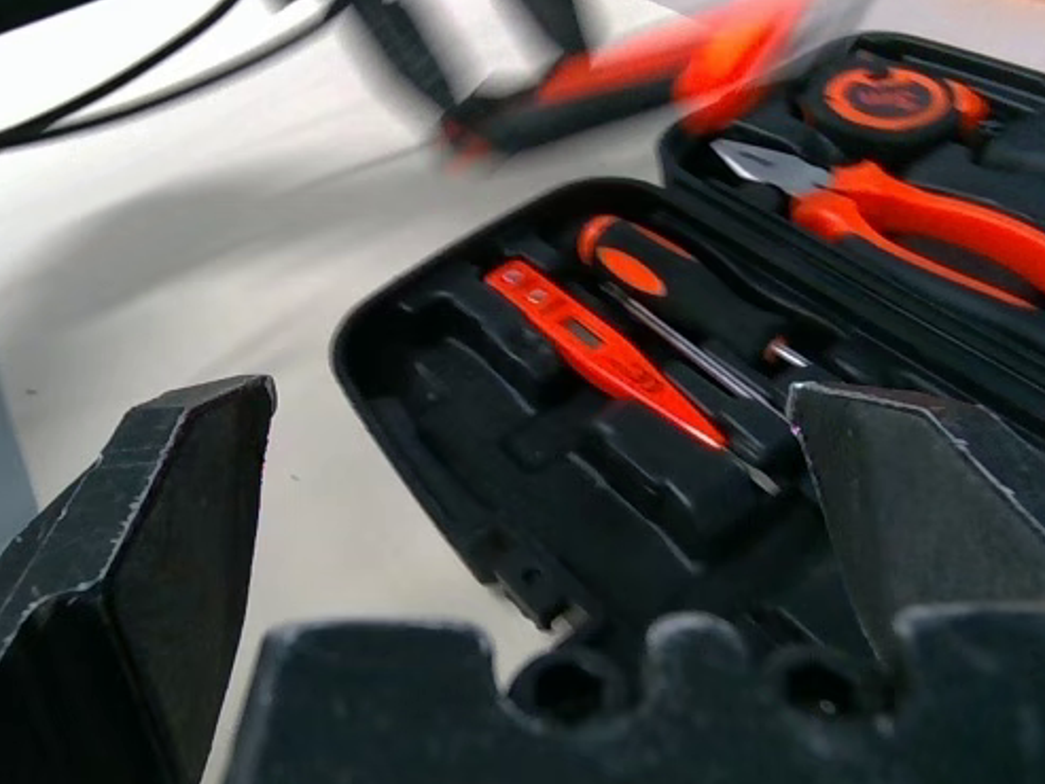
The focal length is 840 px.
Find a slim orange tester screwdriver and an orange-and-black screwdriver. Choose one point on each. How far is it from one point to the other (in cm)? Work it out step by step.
Slim orange tester screwdriver: pixel (605, 354), depth: about 25.5 cm
Orange-and-black screwdriver: pixel (677, 291), depth: about 26.8 cm
Gap across the image: about 3.2 cm
Depth gap = 26.8 - 25.5 = 1.3 cm
Distance = sqrt(gap across the image^2 + depth gap^2) = sqrt(3.2^2 + 1.3^2) = 3.5 cm
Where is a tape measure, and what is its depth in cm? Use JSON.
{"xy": [882, 100], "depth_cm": 31.2}
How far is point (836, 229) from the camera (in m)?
0.268
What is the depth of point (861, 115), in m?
0.308
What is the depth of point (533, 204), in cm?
30.3
